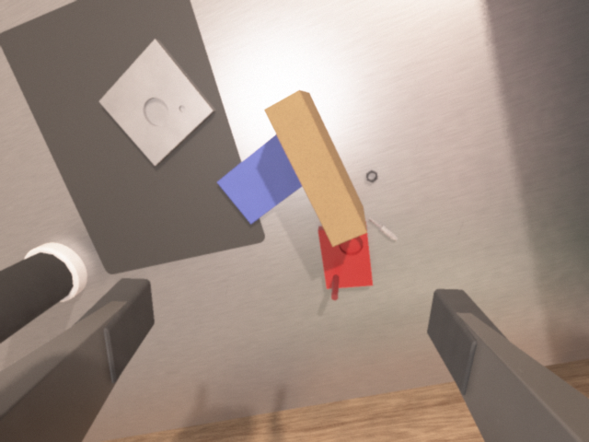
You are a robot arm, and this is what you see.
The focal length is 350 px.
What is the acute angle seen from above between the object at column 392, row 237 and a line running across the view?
37 deg.
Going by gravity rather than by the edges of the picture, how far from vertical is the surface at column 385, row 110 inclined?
90 deg.
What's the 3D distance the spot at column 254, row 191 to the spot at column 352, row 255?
0.147 m.
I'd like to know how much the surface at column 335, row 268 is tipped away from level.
0 deg.
